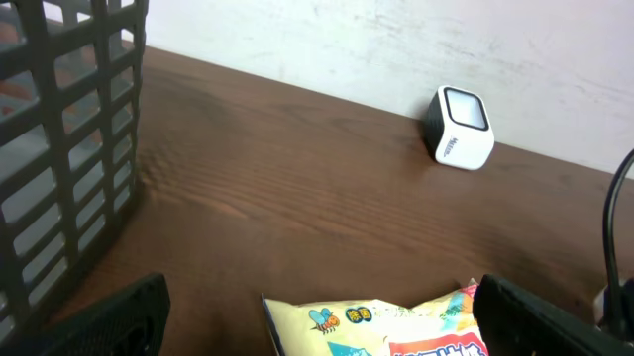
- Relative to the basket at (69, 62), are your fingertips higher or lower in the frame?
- Lower.
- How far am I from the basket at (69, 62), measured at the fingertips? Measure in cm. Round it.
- Roughly 15 cm.
